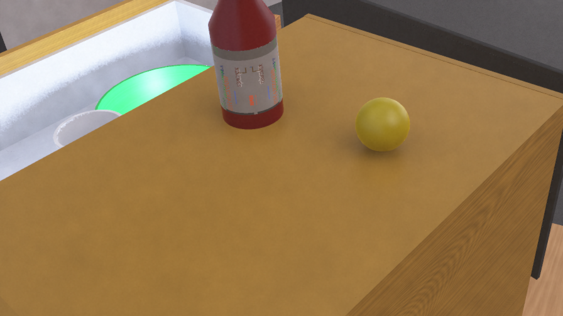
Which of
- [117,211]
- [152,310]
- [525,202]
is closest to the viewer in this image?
[152,310]

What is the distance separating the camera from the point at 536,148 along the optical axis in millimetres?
546

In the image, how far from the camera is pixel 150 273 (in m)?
0.43

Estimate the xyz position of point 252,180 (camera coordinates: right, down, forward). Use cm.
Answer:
(-2.2, 1.7, 50.6)

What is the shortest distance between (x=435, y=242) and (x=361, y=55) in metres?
0.26

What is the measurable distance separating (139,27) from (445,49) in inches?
16.87

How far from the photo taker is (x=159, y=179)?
0.52 metres

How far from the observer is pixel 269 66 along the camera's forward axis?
1.755 ft

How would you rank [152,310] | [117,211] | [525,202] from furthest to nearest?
[525,202] > [117,211] > [152,310]

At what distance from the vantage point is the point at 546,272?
3.847 ft

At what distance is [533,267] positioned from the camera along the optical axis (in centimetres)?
99.0

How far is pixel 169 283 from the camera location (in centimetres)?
42.6

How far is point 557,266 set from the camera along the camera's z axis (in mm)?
1182

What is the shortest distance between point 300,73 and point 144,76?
22.9 cm

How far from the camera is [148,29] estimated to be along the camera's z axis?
863 mm

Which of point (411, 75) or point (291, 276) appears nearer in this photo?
point (291, 276)

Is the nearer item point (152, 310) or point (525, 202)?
point (152, 310)

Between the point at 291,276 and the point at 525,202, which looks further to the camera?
the point at 525,202

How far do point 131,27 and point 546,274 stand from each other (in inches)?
32.99

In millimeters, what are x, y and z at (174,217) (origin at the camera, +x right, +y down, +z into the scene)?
(-79, 44, 478)

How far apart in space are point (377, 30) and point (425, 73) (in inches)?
16.81

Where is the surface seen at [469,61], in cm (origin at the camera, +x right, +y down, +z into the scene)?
(26.3, -13.5, 90.7)

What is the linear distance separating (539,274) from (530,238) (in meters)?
0.40
